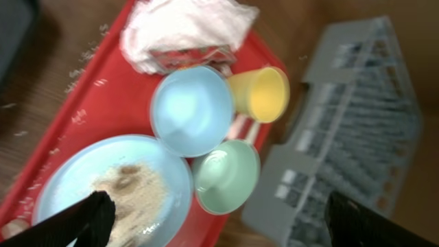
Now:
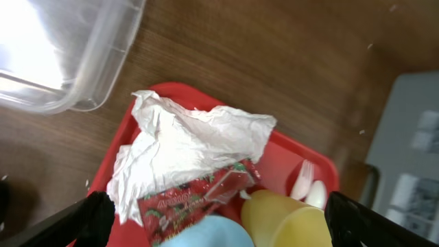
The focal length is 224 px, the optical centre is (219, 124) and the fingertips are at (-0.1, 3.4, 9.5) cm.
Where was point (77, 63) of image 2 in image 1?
out of view
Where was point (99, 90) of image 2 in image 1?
out of view
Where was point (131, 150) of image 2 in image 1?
[147, 5]
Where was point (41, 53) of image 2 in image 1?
out of view
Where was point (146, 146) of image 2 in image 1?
[160, 3]
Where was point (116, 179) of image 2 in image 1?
[134, 28]
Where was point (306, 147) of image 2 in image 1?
[270, 50]
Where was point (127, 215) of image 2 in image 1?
[139, 61]
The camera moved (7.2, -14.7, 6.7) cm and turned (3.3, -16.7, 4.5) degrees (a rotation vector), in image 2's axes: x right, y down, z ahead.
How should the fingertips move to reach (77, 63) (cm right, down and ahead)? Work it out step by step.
Same point in image 1: out of view, so can't triangulate
Depth ≈ 21.1 cm
Right of the camera ≈ -13.6 cm
Down from the camera ≈ -5.8 cm
Offset = (right, down, depth) − fingertips = (-13.6, -5.8, 21.1) − (-0.1, 3.4, 9.5) = (-13.5, -9.2, 11.6) cm
If I closed now, would that point be between the fingertips? no
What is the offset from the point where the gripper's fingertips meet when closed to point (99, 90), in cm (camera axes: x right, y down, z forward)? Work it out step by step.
Same point in image 1: out of view, so can't triangulate
Depth ≈ 22.0 cm
Right of the camera = (x − centre x) × depth / focal length = (99 − 219) × 22.0 / 224 = -11.8 cm
Down from the camera = (y − centre y) × depth / focal length = (90 − 124) × 22.0 / 224 = -3.3 cm
Offset = (right, down, depth) − fingertips = (-11.8, -3.3, 22.0) − (-0.1, 3.4, 9.5) = (-11.7, -6.7, 12.5) cm
If I closed now, would that point be between the fingertips? no
